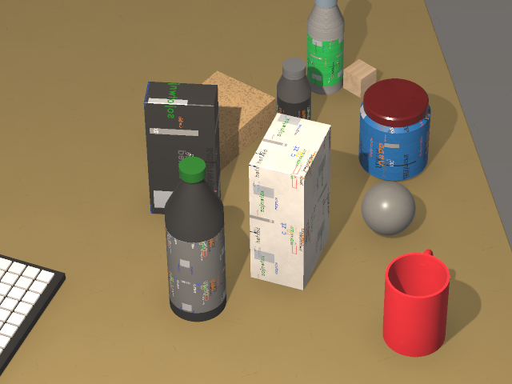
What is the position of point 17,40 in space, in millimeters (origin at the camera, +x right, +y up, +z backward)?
(-330, 209, -2734)

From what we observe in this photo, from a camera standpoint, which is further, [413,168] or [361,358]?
[413,168]

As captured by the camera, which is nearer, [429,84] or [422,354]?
[422,354]

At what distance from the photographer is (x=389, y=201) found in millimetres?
2394

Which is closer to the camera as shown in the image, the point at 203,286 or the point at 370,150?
the point at 203,286

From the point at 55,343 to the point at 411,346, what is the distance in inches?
16.31

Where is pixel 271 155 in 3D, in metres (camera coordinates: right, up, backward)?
(0.018, 0.042, -2.274)

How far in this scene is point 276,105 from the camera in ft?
8.614

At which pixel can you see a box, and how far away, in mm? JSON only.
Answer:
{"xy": [180, 135], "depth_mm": 2380}

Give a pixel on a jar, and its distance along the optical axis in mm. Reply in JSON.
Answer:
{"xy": [394, 130], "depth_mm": 2451}

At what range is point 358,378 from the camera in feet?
7.432

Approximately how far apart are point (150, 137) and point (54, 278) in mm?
205

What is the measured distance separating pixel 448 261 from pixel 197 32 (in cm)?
55.4

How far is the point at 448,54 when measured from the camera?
3.938 m

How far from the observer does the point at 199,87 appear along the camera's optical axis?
7.772ft

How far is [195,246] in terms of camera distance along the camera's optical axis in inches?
88.58

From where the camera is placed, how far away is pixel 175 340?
2312 millimetres

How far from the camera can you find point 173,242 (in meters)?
2.259

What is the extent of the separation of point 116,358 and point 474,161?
1.827 feet
